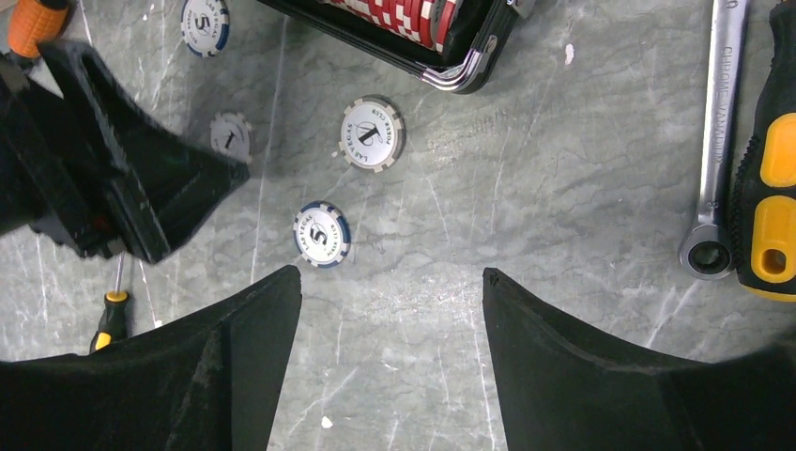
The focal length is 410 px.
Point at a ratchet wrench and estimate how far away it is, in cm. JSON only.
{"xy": [706, 256], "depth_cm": 16.2}
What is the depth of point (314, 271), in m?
0.256
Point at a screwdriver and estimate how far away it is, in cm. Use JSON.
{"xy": [112, 329], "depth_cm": 35.0}
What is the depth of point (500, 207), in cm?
19.7
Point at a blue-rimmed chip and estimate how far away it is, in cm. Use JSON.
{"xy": [322, 232], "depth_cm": 24.4}
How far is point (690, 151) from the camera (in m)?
0.160
